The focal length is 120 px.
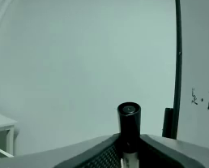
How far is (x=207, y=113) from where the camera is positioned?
13.4cm

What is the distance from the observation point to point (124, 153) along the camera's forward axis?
4.05 inches

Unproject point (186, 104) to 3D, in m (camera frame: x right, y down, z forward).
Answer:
(0.143, 0.039, 0.185)

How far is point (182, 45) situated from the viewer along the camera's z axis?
0.213 m

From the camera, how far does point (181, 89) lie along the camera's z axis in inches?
8.18

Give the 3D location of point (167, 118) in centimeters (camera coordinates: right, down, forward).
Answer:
(13.1, 7.4, 23.2)

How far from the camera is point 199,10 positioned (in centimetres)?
15.7

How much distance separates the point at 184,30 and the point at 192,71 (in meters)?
0.100

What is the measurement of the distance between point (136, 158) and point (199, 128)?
0.388ft

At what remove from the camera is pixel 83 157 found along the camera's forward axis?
0.242ft

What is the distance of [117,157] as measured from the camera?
0.328 ft

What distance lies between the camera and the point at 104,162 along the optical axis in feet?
0.275

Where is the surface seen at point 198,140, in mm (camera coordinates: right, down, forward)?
(135, 88, 143)

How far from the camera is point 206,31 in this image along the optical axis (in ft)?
0.471
